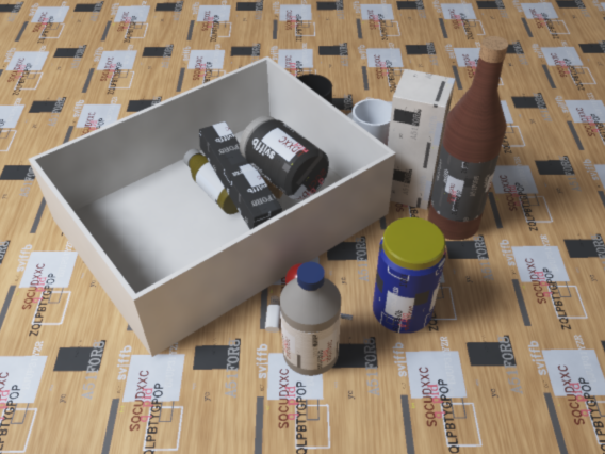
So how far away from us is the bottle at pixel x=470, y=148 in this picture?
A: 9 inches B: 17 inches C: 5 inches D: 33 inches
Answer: D
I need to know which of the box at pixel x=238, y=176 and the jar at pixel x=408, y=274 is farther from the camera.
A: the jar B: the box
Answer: B
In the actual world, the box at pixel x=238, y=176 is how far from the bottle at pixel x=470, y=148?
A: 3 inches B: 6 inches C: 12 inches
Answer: C
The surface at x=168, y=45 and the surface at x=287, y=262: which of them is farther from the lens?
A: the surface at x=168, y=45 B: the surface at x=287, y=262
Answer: A
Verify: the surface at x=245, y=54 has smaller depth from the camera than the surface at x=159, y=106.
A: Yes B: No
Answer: B
